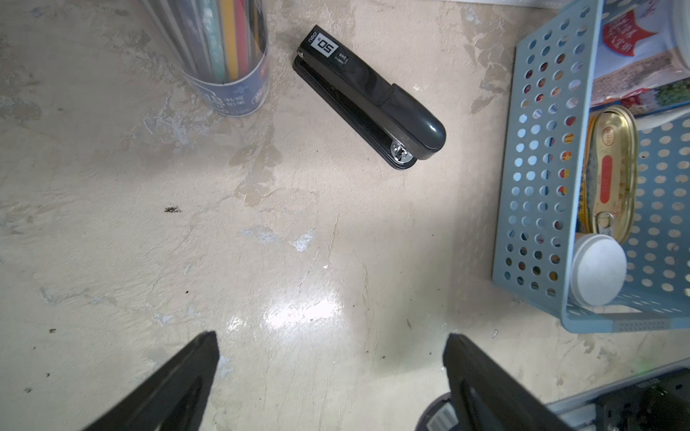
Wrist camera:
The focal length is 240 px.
the stapler aperture needed:
5.3 centimeters
deeper object, the stapler vs the light blue basket:
the light blue basket
the stapler long side:
14.0 centimeters
the stapler @ (386, 115) ↔ the light blue basket @ (557, 54) distance:
18.8 centimeters
